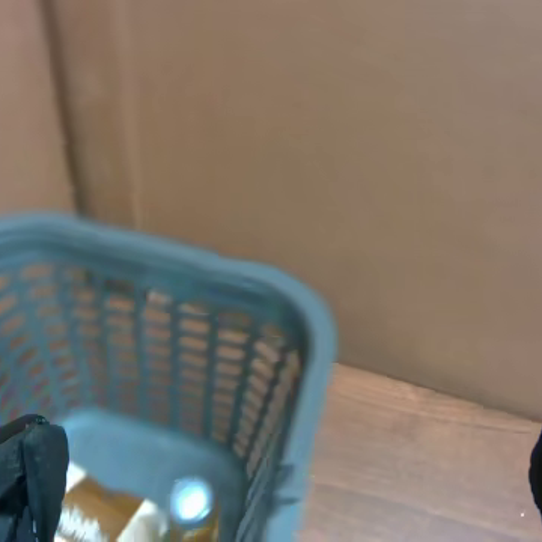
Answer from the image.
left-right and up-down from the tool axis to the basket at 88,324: 19.1cm left and 17.2cm down
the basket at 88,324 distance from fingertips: 40.8cm
